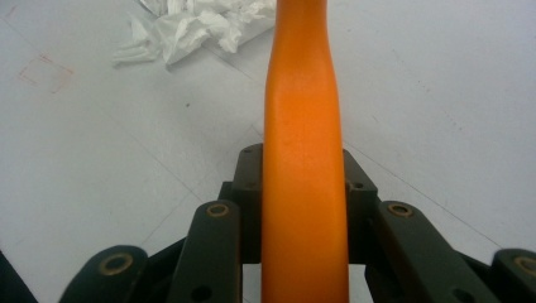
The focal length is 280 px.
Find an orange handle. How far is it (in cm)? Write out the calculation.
Position in the image: (304, 205)
Opposite edges: (264, 151), (341, 151)
Size in pixels = 341 - 264 = 77 px
Actual size: about 2.2 cm
Depth = focal length * actual size / size in pixels = 280 * 2.2 / 77 = 8.0 cm
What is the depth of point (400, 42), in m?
0.21
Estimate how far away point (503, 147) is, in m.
0.18
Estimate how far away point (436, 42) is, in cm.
21.0
